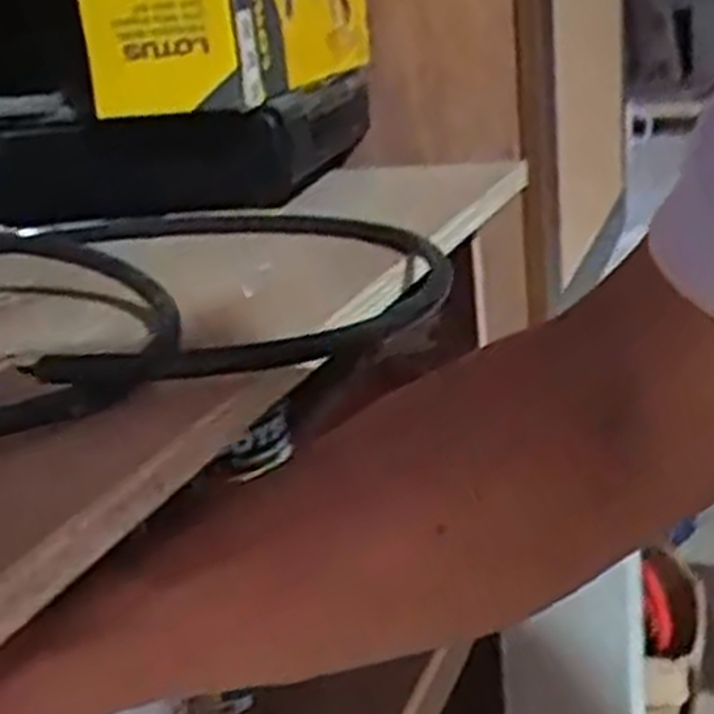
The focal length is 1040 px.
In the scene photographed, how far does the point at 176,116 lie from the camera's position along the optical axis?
658 millimetres

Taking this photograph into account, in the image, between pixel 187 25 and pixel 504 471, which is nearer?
pixel 504 471

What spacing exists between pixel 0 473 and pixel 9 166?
1.205 ft

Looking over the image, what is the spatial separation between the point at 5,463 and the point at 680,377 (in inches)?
9.20

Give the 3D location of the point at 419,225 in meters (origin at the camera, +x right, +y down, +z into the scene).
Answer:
(0.054, -0.115, 0.908)

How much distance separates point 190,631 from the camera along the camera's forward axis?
338 mm

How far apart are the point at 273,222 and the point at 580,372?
1.107 ft

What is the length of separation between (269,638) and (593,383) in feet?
0.461

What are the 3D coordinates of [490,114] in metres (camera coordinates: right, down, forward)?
(0.132, -0.240, 1.031)

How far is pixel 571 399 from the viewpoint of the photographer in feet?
1.181

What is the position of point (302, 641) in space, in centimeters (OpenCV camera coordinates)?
(-1.8, 9.6, 34.9)

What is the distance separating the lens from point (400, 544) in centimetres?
34.7

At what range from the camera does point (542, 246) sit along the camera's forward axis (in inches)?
37.65

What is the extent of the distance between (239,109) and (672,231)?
0.384 m

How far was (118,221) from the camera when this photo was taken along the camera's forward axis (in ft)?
2.268

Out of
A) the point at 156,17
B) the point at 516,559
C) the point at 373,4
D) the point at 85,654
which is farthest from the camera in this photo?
the point at 373,4

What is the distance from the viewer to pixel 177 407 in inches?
15.22

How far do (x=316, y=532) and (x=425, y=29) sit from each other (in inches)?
26.45

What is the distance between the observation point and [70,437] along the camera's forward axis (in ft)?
1.209

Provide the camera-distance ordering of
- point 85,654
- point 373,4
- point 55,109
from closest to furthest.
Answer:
point 85,654 < point 55,109 < point 373,4

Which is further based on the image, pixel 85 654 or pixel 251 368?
pixel 251 368

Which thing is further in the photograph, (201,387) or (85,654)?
(201,387)

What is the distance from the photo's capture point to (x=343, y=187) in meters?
0.868
